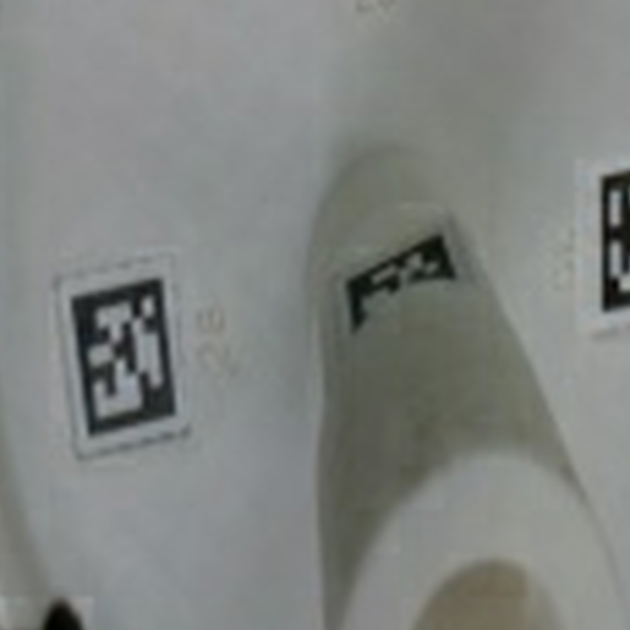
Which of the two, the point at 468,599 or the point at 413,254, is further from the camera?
the point at 413,254

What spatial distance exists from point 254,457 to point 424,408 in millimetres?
97

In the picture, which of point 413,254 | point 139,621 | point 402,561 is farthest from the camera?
point 139,621

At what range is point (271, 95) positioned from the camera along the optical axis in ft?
0.66

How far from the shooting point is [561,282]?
211mm

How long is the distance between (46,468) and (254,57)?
0.243 ft

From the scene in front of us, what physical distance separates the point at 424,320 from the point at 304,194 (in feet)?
0.22

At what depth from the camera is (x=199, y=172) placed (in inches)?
7.97

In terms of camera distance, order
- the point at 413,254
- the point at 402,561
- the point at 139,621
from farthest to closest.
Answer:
the point at 139,621 → the point at 413,254 → the point at 402,561

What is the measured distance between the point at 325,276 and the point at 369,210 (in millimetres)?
13

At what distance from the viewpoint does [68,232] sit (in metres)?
0.20

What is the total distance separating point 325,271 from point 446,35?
4.3 cm

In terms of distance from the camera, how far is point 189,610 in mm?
225

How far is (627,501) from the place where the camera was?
0.22m

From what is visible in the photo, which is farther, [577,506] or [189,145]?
[189,145]

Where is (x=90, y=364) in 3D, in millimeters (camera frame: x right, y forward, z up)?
(-52, 210, -6)

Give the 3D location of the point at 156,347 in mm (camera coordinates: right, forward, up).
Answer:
(-37, 211, -4)

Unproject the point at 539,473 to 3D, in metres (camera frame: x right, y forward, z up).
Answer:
(0.031, 0.116, -0.012)

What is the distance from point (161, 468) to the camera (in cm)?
21.7

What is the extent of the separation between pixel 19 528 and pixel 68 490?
0.038 ft

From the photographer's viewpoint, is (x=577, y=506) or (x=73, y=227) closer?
(x=577, y=506)

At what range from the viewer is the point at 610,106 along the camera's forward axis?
0.665ft

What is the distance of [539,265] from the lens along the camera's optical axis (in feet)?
0.69
